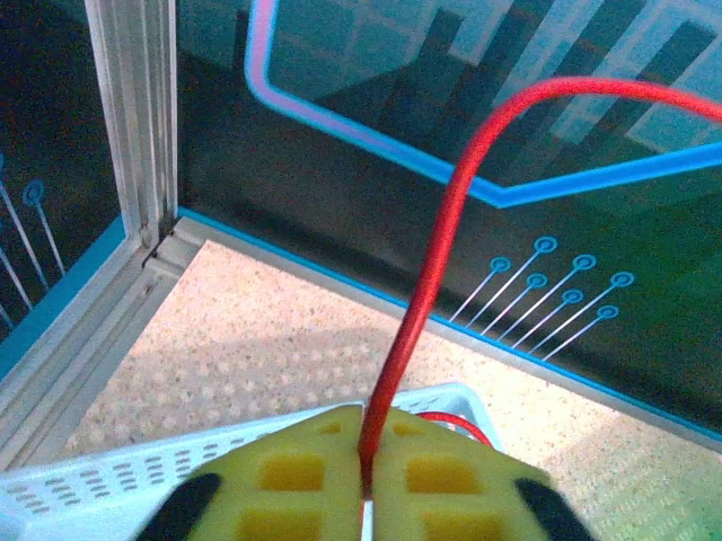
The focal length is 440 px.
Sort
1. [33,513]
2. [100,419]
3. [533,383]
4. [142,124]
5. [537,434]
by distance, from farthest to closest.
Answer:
[533,383], [537,434], [142,124], [100,419], [33,513]

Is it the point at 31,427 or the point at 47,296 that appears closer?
the point at 31,427

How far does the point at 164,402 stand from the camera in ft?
1.038

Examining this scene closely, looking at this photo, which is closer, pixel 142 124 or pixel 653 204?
pixel 653 204

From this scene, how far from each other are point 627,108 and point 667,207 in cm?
8.7

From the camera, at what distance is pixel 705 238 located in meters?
0.319

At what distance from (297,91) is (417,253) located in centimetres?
17.5

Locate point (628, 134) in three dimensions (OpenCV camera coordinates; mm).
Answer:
(173, -87, 280)

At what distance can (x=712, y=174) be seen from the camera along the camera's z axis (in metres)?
0.284

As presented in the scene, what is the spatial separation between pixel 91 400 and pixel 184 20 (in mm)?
270

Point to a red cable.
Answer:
(434, 272)

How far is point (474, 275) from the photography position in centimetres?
40.7

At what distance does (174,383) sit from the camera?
32.6cm

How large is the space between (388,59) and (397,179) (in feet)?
0.309

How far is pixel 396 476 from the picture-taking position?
6.4cm

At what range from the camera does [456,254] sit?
0.392 meters

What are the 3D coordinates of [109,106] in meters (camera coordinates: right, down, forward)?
(-0.182, -0.118, 0.315)

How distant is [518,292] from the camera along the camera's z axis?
16.06 inches
